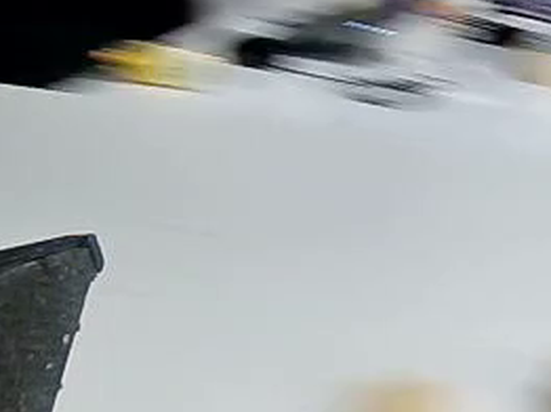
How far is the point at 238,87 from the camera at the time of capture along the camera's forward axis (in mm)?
720

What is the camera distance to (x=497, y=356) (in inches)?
11.89

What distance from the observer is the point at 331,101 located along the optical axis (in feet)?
2.27

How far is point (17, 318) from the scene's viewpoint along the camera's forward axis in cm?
8.1

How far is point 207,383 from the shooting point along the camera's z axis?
281 mm

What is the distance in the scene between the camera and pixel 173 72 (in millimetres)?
691

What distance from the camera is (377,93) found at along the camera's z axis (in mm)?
733
